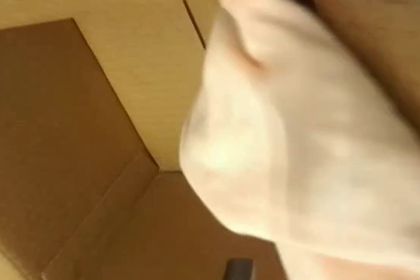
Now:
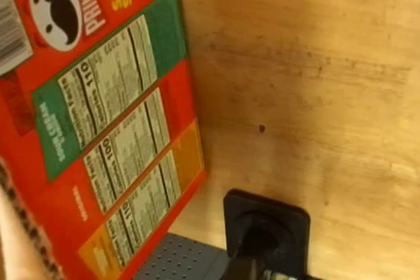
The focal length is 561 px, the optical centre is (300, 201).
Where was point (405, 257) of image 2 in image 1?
out of view
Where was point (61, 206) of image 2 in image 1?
hidden
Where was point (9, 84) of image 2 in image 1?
hidden
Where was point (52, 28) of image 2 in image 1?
hidden
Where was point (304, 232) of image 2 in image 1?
out of view
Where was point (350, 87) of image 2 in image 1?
out of view
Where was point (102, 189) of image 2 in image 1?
hidden
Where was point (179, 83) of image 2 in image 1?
out of view
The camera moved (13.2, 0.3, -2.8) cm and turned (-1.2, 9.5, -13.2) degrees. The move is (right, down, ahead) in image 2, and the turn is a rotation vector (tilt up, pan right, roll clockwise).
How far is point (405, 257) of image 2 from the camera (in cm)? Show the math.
Match in image 1: out of view, so can't triangulate
Depth by eye ≈ 45.6 cm
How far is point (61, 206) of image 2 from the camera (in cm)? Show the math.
Match in image 1: hidden, so can't triangulate
Depth by eye ≈ 30.5 cm
